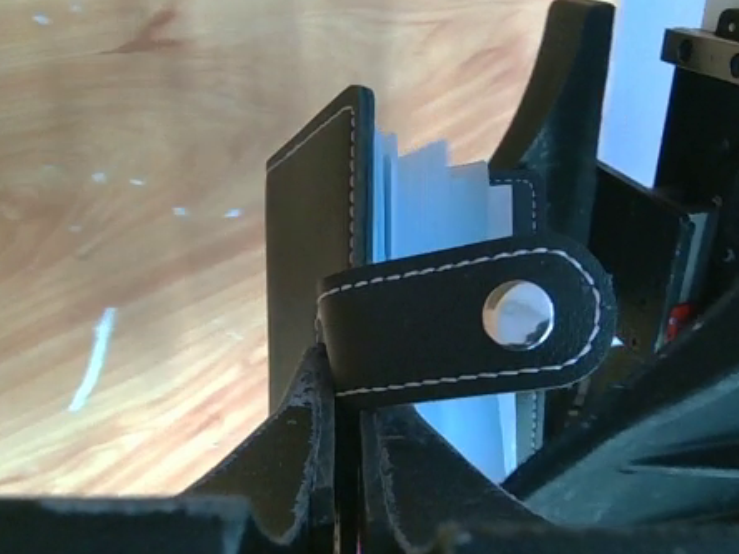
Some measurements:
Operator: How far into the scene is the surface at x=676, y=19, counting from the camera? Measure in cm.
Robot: I'd estimate 61.5 centimeters.
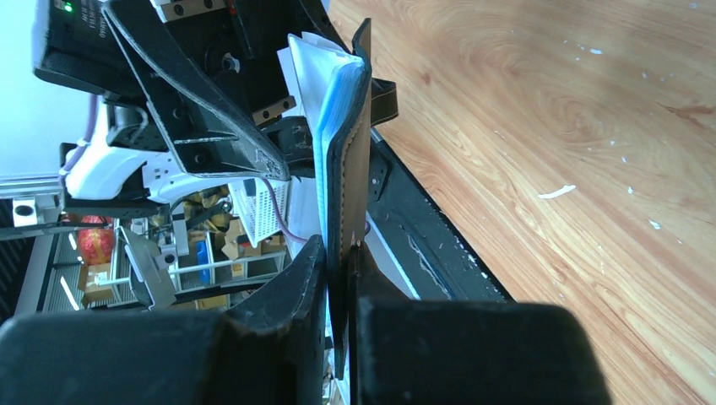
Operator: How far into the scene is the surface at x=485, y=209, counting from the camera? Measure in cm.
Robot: I'd estimate 36.5 centimeters.
